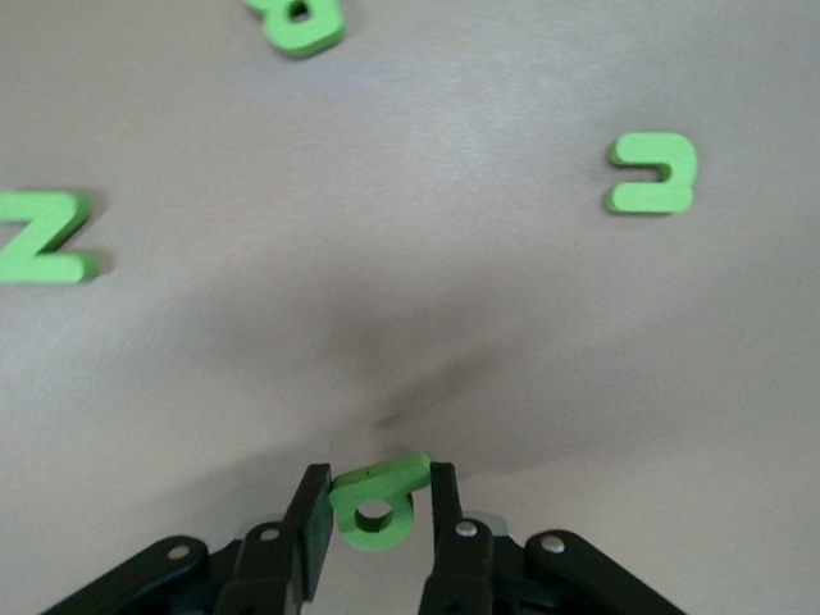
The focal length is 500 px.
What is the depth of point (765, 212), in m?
0.156
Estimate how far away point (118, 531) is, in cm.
18.7
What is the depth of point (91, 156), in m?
0.161
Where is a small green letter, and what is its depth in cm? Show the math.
Position in the image: (55, 214)
Opposite edges: (49, 192), (49, 282)
Size in the image = 282 - 192 = 90 px
Actual size ≈ 2.9 cm
Depth = focal length · actual size / size in the image = 500 · 2.9 / 90 = 16.1 cm
